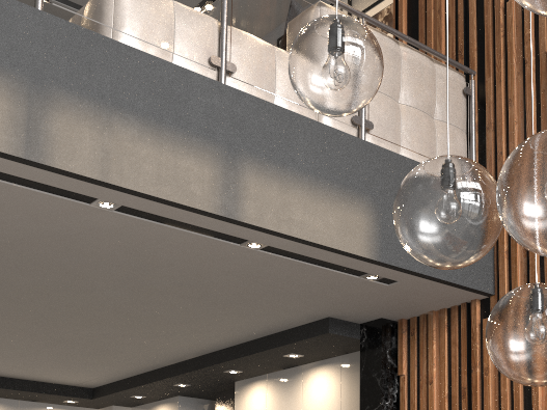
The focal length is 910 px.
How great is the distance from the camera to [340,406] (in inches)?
233

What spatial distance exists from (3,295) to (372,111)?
2288mm

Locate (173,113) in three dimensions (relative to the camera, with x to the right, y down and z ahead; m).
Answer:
(-0.41, -0.36, 4.03)

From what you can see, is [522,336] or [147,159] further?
[147,159]

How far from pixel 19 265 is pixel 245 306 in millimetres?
1281

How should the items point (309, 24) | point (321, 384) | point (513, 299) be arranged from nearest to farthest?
point (309, 24) → point (513, 299) → point (321, 384)

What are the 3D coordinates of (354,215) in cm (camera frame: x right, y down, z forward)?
(39, 5, 449)

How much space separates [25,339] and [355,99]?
4.99 m

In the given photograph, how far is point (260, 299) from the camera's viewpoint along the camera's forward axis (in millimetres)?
5207

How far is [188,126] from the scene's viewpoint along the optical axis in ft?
13.3

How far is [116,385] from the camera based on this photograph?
7.65 m

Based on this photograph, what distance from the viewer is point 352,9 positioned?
16.3ft

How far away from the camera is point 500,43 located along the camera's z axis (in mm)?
5421

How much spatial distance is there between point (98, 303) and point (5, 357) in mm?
1864

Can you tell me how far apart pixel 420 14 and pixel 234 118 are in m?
2.35

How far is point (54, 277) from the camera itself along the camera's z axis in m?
4.95

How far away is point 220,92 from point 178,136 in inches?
13.0

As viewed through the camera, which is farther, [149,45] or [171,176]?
[149,45]

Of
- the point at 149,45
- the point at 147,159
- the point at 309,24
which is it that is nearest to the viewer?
the point at 309,24

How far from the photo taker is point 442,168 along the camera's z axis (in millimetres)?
1896

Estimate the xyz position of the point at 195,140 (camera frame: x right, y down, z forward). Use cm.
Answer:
(-32, -26, 405)

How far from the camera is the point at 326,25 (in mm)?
1819

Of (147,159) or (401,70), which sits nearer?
(147,159)
